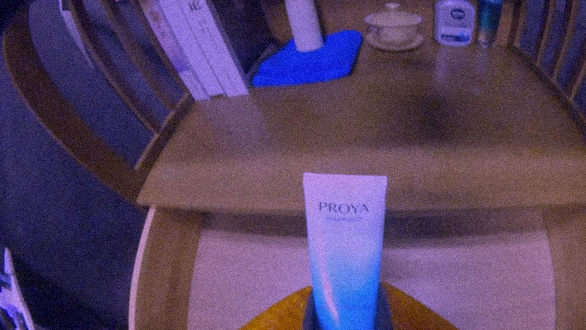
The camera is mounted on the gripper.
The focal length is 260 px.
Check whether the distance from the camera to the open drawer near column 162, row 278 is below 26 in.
Yep.
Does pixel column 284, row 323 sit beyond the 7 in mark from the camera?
Nope.
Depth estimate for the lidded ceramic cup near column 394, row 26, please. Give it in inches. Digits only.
12.0
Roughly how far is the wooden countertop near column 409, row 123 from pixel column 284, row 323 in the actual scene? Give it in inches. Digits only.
8.9
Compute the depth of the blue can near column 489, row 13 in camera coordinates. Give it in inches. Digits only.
10.1
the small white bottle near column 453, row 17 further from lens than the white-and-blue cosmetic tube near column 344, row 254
Yep.
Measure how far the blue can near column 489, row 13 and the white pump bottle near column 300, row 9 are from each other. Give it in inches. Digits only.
11.7
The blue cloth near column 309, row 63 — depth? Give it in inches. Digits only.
13.9
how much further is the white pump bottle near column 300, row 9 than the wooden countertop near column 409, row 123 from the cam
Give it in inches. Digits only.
3.7
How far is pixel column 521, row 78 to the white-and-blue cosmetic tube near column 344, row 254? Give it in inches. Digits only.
14.6
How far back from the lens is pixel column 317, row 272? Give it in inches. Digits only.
4.7
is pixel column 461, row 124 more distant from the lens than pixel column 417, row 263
Nope.
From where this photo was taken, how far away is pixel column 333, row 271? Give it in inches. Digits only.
4.5
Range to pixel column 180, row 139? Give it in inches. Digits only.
13.3
